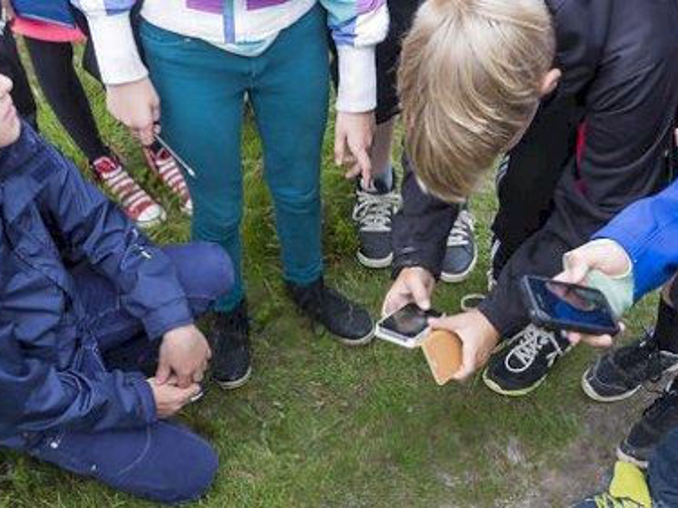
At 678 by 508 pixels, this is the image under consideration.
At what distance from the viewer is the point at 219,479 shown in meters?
2.73

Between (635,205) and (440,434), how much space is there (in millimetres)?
1141

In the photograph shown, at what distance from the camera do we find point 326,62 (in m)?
2.56

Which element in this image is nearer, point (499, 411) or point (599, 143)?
point (599, 143)

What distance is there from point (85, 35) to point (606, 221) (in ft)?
4.95

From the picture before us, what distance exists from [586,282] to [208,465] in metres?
1.23

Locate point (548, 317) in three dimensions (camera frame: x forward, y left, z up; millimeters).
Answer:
(1829, -378, -114)

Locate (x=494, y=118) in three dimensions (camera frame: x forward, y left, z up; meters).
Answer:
(2.11, -0.32, 0.28)

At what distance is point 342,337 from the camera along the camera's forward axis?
308 cm

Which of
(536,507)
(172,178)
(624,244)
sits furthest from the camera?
(172,178)

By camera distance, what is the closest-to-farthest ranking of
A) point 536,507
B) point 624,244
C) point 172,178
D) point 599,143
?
point 624,244, point 599,143, point 536,507, point 172,178

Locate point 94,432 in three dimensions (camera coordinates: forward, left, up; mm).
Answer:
(2430, 577, -423)

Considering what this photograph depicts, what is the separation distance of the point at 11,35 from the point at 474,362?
1813mm

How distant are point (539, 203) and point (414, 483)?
822mm

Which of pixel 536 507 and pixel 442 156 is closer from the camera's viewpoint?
pixel 442 156

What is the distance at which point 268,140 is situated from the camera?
104 inches

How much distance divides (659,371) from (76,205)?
5.44 feet

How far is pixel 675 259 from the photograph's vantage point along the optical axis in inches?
72.8

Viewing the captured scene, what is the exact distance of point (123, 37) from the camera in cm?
231

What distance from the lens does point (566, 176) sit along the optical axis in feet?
7.84

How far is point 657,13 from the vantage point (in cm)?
212

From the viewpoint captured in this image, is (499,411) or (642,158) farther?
(499,411)

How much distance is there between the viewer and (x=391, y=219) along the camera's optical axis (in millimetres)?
3364
